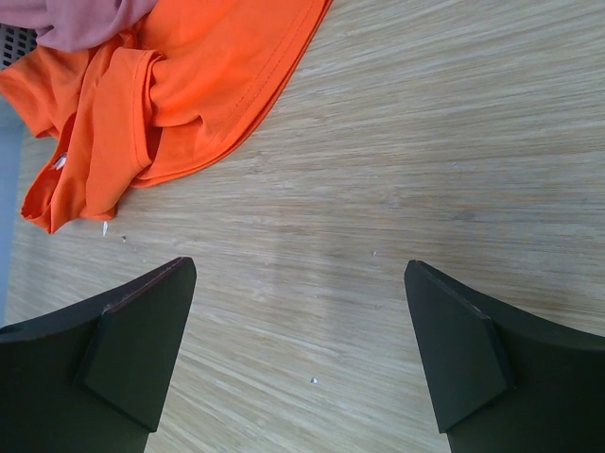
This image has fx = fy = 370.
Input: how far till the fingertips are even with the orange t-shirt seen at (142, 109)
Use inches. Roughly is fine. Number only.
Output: 7
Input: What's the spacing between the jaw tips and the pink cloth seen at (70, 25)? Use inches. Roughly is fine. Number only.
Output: 14
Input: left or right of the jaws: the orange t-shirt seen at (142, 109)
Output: left
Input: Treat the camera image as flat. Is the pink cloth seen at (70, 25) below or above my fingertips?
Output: above
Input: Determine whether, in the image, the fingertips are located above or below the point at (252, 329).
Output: above
